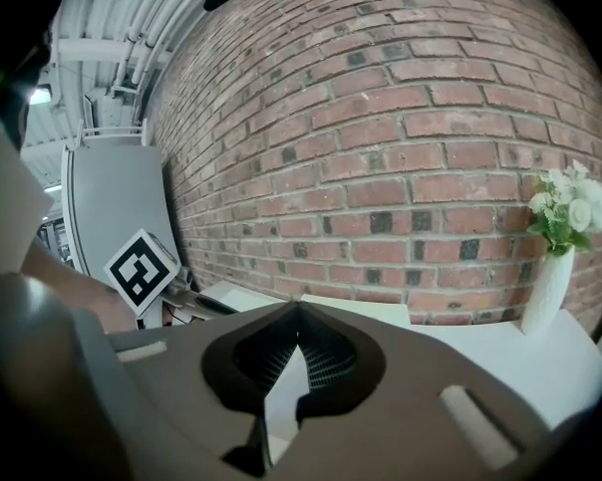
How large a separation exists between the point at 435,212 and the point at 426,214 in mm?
17

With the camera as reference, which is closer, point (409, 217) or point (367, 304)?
point (409, 217)

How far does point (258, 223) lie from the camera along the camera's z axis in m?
0.427

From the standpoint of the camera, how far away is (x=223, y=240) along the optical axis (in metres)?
0.548

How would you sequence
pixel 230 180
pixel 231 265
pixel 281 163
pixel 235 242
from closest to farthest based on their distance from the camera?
pixel 281 163, pixel 230 180, pixel 235 242, pixel 231 265

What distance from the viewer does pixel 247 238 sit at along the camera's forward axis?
0.471 m

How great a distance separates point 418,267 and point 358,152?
0.836 feet

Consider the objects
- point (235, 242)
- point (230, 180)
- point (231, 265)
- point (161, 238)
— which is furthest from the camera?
point (161, 238)

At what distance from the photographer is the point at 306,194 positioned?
0.329 metres

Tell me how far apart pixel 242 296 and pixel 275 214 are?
0.325m

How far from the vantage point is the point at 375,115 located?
21.1 cm

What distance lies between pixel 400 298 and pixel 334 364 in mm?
306

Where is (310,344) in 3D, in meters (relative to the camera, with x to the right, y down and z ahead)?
(0.006, 0.070, 0.091)

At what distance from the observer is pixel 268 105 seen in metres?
0.298

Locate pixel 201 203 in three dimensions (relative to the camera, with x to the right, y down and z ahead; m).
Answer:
(-0.423, -0.154, 0.564)

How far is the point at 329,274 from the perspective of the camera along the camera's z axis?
1.188ft

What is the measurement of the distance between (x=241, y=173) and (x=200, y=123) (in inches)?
14.17

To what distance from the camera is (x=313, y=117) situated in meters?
0.264

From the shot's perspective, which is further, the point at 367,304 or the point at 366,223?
the point at 367,304

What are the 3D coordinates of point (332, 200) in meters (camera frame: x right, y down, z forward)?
(0.066, -0.083, 0.305)

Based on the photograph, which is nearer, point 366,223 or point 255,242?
point 366,223

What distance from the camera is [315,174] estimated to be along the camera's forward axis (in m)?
0.305
